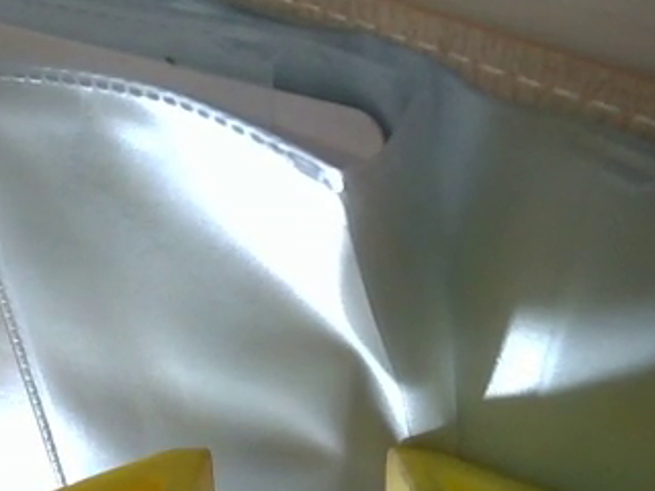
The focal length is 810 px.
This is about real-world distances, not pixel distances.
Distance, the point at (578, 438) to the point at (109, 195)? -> 6.0 cm
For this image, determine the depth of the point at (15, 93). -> Roughly 10.0 cm from the viewpoint.
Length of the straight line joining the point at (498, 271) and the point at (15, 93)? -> 6.6 cm
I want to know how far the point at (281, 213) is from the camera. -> The point at (281, 213) sits about 8.1 cm away.
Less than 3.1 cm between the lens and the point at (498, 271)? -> Nope.
